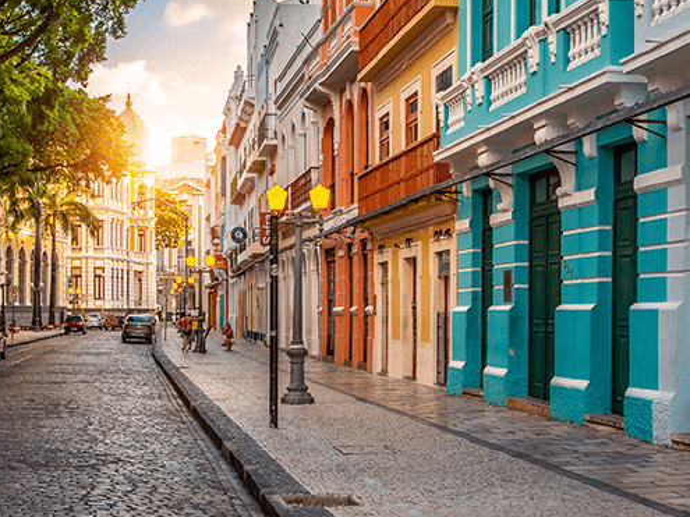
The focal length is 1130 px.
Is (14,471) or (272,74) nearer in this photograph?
(14,471)

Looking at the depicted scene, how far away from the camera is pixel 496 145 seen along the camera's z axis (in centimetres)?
1627

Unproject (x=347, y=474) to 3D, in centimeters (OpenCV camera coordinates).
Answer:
(2, 177, 924)

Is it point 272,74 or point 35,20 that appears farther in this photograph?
point 272,74

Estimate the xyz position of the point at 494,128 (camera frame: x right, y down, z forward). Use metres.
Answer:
(2.03, -1.77, 15.54)

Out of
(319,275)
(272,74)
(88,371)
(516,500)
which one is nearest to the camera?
(516,500)

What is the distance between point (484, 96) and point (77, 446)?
8054 millimetres

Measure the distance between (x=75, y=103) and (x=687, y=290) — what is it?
3306cm

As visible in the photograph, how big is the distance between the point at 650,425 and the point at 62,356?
89.7 feet

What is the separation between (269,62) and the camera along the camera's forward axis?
4684 cm

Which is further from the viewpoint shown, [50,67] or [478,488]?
[50,67]

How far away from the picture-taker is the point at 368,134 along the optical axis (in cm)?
2623

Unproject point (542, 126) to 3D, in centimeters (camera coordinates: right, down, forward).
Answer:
(248, -166, 1434)

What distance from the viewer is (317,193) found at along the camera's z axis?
17.9 meters

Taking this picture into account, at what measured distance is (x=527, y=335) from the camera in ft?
52.8

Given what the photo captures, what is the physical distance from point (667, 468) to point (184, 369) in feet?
55.9

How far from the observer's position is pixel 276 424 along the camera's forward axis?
12875 millimetres

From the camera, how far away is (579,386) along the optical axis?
13.5 m

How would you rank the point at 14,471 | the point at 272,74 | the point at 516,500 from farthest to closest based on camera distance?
the point at 272,74 → the point at 14,471 → the point at 516,500

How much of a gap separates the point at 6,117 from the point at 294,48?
1166 cm

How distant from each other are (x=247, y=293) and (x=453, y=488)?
4847cm

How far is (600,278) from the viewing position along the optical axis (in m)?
13.4

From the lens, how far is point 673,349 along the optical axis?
1115 centimetres
